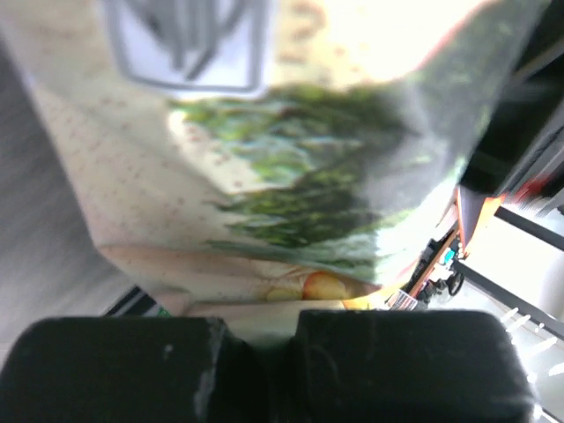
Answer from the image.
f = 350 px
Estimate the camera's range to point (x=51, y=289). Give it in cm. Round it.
I'd estimate 16 cm.
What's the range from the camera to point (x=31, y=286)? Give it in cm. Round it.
Somewhere near 15 cm.
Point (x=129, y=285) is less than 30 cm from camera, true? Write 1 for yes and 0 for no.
1
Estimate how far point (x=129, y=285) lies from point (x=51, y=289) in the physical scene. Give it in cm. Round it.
My estimate is 4 cm.
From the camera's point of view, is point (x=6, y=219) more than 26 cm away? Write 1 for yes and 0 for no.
0
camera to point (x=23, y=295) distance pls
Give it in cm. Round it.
It's roughly 15 cm from the lens.
